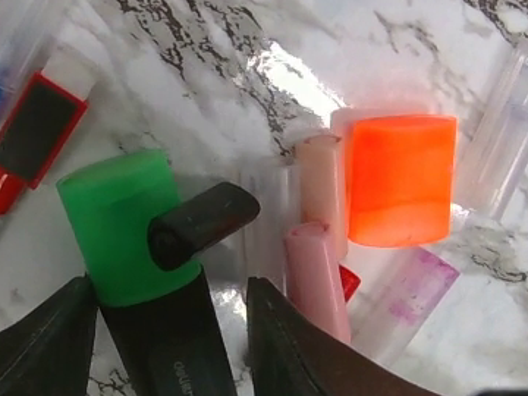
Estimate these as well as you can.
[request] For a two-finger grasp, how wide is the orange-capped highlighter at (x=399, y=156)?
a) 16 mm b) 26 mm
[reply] b
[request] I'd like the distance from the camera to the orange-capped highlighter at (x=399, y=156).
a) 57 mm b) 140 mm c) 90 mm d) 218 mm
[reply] b
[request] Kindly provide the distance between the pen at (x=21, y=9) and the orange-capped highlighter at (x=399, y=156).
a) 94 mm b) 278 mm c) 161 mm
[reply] a
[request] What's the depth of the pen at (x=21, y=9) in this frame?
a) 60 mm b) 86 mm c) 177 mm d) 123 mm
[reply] d
